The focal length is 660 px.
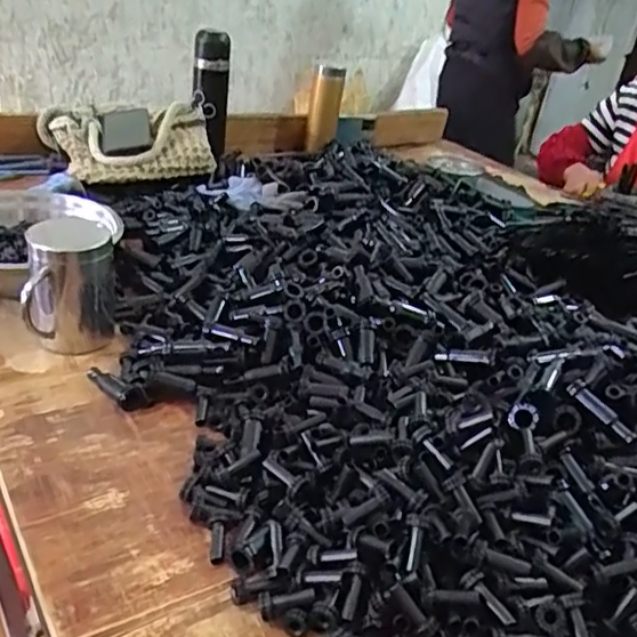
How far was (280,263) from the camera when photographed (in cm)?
81.0

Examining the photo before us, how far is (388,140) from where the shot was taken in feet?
4.733

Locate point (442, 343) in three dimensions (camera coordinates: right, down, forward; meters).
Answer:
(0.120, 0.024, 0.636)

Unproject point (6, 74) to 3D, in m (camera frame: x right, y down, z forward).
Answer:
(-1.022, -0.797, 2.146)

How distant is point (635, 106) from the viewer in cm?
147.1

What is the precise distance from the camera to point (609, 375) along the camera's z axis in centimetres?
57.1

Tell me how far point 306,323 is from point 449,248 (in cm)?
31.8

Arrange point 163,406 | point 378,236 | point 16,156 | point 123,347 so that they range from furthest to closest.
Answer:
point 16,156, point 378,236, point 123,347, point 163,406

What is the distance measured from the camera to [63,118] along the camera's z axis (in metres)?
1.043

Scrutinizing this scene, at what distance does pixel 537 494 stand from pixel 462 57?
1.938m

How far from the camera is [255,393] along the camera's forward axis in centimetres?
61.5

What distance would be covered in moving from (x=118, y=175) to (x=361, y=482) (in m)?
0.669

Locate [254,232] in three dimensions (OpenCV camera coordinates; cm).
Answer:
(-8.7, -11.6, 88.0)

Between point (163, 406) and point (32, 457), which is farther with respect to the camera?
point (163, 406)

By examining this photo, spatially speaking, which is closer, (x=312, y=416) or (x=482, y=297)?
(x=312, y=416)

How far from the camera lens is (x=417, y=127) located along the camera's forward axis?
1459mm

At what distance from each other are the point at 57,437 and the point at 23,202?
0.408 meters

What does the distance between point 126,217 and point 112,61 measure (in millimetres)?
1823

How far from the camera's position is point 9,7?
2.248 meters

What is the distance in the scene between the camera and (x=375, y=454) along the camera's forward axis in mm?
514

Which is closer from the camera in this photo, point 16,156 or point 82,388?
point 82,388

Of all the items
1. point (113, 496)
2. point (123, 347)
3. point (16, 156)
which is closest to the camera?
point (113, 496)

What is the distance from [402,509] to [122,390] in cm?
28.4
